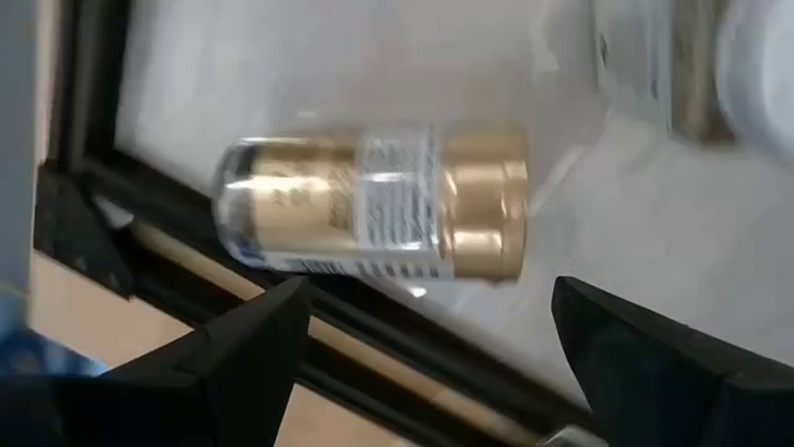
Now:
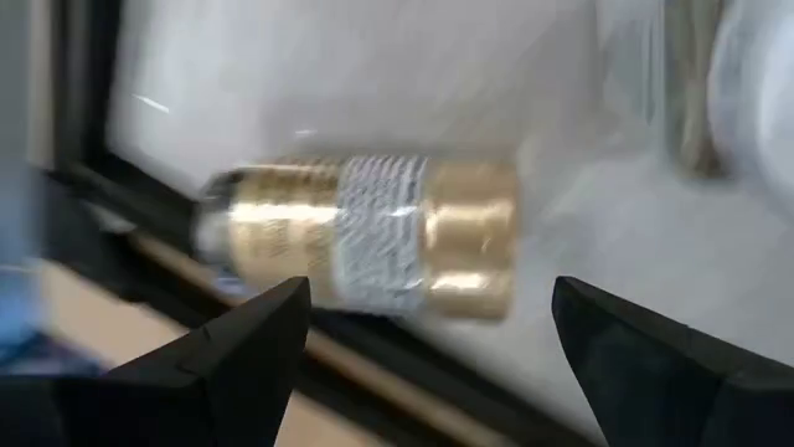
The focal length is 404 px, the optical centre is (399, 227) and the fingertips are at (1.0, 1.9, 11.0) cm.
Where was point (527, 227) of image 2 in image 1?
[532, 198]
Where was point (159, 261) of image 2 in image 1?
[163, 253]
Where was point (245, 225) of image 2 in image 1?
[264, 196]
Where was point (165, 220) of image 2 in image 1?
[171, 208]
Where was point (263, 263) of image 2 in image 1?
[284, 231]
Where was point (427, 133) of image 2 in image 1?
[427, 112]
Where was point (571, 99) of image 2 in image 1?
[569, 84]
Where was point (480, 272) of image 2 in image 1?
[496, 231]
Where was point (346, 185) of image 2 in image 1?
[364, 149]
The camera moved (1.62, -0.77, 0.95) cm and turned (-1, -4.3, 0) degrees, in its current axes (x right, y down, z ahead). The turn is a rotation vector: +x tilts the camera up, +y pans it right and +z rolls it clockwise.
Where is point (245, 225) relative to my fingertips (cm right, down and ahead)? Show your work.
In image 1: (264, 196)
Lens distortion: small
Corrected for the turn = (264, 196) rotated by (1, 4.3, 0) degrees = (297, 190)
Disparity in x = 297 − 245 = 52 px
Pixels from centre = 297 − 399 = -102 px
Depth = (focal length × move right − pixels from centre × move ahead) / disparity = (404 × 1.62 − (-102) × 0.95) / 52 = (654.48 − (-96.9)) / 52 = 751.38 / 52 = 14.4 cm
Right of the camera = (x − centre x) × depth / focal length = (245 − 399) × 14.4 / 404 = -5.5 cm
Down from the camera = (y − centre y) × depth / focal length = (225 − 227) × 14.4 / 404 = -0.1 cm
Offset = (right, down, depth) − fingertips = (-5.5, -0.1, 14.4) − (1.0, 1.9, 11.0) = (-6.5, -2.0, 3.4) cm
Between the fingers? no
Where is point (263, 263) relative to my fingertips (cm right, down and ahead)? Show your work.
In image 1: (284, 231)
Lens distortion: small
Corrected for the turn = (284, 231) rotated by (1, 4.3, 0) degrees = (316, 224)
Disparity in x = 316 − 263 = 53 px
Pixels from centre = 316 − 399 = -83 px
Depth = (focal length × move right − pixels from centre × move ahead) / disparity = (404 × 1.62 − (-83) × 0.95) / 53 = (654.48 − (-78.85)) / 53 = 733.33 / 53 = 13.8 cm
Right of the camera = (x − centre x) × depth / focal length = (263 − 399) × 13.8 / 404 = -4.6 cm
Down from the camera = (y − centre y) × depth / focal length = (263 − 227) × 13.8 / 404 = 1.2 cm
Offset = (right, down, depth) − fingertips = (-4.6, 1.2, 13.8) − (1.0, 1.9, 11.0) = (-5.6, -0.7, 2.8) cm
Between the fingers? no
